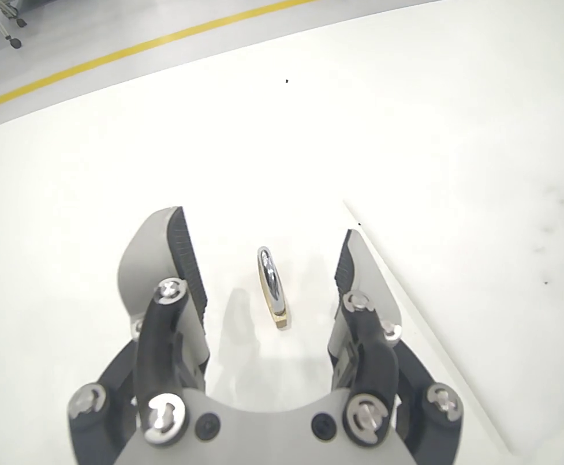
Could you estimate how far the spot at (411,336) is from the camera?
18.1 cm

how far the spot at (551,143) from the spot at (411,336)
22.9 cm

What is the distance between the camera and the spot at (560,48)?
30.7 cm

Judging from the image, how far is the spot at (377,321) from the spot at (400,10)?
42.1 cm

